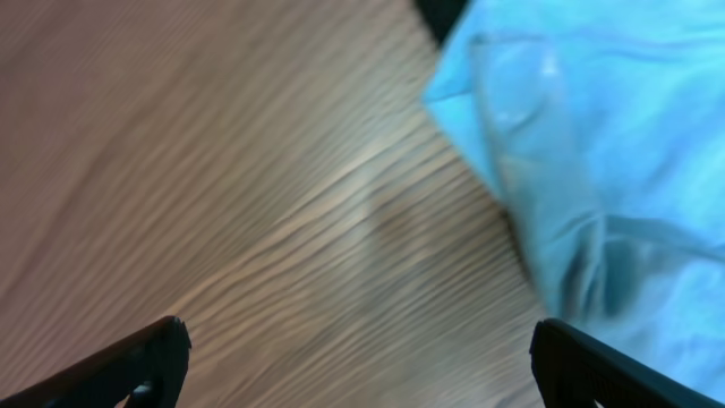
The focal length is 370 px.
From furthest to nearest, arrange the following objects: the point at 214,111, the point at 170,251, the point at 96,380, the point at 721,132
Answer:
the point at 170,251 → the point at 214,111 → the point at 721,132 → the point at 96,380

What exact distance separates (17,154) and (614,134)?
15.55 inches

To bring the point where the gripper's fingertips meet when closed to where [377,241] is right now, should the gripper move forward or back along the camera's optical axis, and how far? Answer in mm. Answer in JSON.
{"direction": "forward", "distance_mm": 125}

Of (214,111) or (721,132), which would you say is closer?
(721,132)

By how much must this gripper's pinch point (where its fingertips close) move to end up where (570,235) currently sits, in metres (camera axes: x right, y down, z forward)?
(0.097, -0.020, 0.073)

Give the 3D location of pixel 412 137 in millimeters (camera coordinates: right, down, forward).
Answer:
(30, -36, 207)

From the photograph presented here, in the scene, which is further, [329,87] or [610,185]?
[329,87]

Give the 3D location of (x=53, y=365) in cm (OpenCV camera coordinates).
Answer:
(-25.0, 13.3, 29.8)

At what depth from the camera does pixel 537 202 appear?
165 millimetres

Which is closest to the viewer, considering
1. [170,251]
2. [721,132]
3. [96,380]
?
[96,380]

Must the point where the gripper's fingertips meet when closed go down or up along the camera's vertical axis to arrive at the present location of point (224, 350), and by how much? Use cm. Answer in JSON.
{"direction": "down", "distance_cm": 6.9}

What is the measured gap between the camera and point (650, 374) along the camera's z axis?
0.063 m

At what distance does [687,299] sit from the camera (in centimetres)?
16.8

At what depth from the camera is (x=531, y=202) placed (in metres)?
0.165

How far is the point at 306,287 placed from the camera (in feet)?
0.771

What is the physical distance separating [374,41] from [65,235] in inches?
10.58

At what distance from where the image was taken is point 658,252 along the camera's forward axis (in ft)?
0.551

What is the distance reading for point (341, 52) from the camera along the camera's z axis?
0.688 feet

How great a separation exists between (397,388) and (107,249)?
0.229 metres

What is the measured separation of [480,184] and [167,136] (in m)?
0.203

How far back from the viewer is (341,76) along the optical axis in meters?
0.212

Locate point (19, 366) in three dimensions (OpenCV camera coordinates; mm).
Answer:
(-285, 138, 306)

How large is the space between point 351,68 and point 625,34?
0.133 meters

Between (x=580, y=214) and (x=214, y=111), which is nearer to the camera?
(x=580, y=214)

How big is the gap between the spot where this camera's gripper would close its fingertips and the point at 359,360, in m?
0.153

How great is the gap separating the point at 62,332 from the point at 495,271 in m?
0.331

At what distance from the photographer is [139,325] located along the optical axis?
27.1cm
